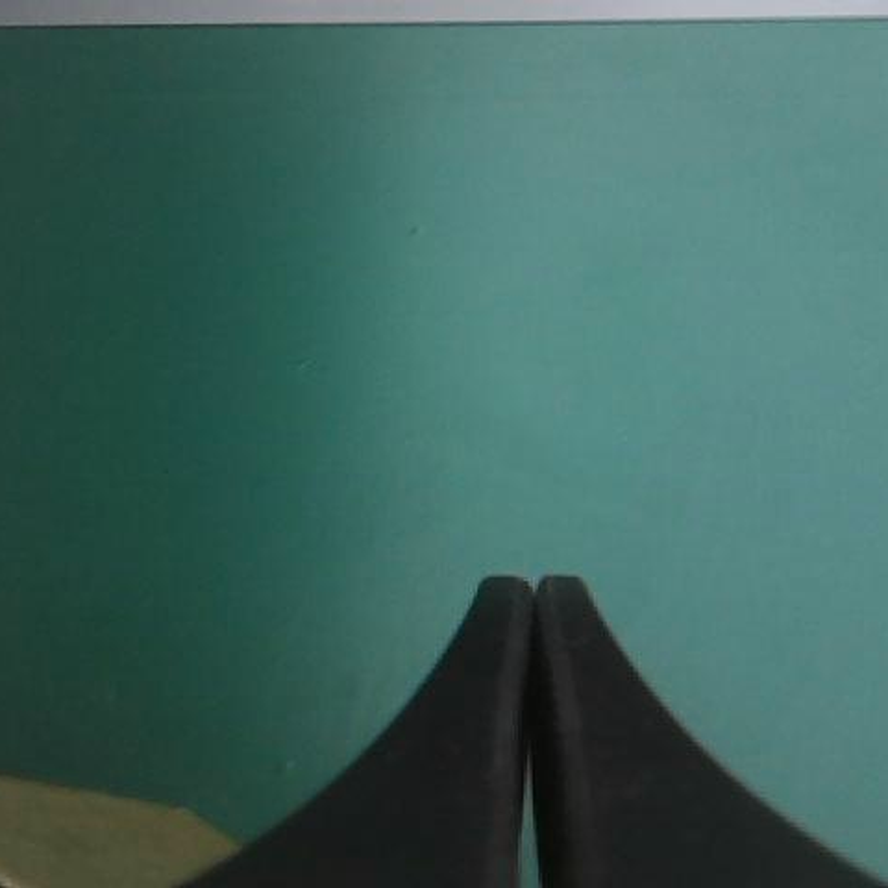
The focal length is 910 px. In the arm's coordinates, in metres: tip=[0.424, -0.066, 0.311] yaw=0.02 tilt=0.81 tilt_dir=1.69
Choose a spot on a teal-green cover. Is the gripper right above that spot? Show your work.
Teal-green cover: pixel (332, 324)
Spot straight below the gripper: (582, 768)
Error right in the picture ≈ -0.112 m
Error up in the picture ≈ 0.187 m
Picture right, in the arm's axes = (cos(yaw), sin(yaw)) = (cos(0.02), sin(0.02)) = (1.000, 0.020)
Picture up, in the arm's axes = (-sin(yaw), cos(yaw)) = (-0.020, 1.000)
Move = error right × picture right + error up × picture up = -0.112 × (1.000, 0.020) + 0.187 × (-0.020, 1.000) = (-0.116, 0.185) m
New position = tip + move = (0.424, -0.066) + (-0.116, 0.185) = (0.308, 0.119) m
Length of the move = √((-0.116)² + 0.185²) = 0.218 m
Lined up (within 0.02 m)? 0.218 ≥ 0.02, so no
